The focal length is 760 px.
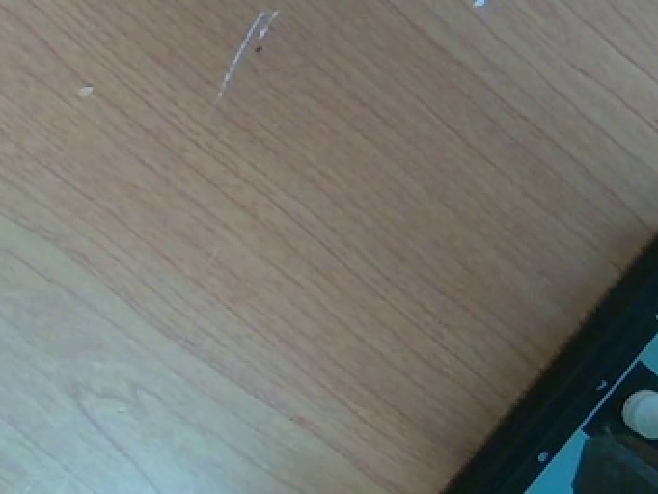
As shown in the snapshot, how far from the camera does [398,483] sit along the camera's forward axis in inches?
11.00

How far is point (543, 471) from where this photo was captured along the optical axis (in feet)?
0.902

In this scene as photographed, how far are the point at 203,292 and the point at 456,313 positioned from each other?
3.53 inches

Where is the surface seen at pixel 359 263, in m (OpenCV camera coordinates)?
(0.010, 0.005, 0.264)

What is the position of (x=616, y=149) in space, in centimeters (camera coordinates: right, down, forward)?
(10.1, -3.5, 28.2)

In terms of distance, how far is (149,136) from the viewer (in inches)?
9.44

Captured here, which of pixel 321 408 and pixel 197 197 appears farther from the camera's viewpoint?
pixel 321 408

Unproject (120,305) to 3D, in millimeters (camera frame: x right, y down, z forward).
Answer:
(-69, 20, 245)

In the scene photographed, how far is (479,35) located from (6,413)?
0.204 meters

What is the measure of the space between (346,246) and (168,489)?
0.340ft

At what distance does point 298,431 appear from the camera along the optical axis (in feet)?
0.876

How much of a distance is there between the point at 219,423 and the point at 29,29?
0.475 feet

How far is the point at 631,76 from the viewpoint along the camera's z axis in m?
0.280

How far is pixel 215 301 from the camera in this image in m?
0.253

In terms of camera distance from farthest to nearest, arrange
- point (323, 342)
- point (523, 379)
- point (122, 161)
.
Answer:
point (523, 379) → point (323, 342) → point (122, 161)

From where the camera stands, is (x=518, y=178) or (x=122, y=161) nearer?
(x=122, y=161)

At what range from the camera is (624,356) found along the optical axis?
277mm

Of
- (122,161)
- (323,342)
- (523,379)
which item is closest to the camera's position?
(122,161)

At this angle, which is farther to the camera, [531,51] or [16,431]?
[531,51]

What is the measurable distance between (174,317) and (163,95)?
0.074m

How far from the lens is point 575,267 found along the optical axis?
0.285 meters

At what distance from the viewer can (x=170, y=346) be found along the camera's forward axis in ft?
0.825

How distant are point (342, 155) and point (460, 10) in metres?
0.063
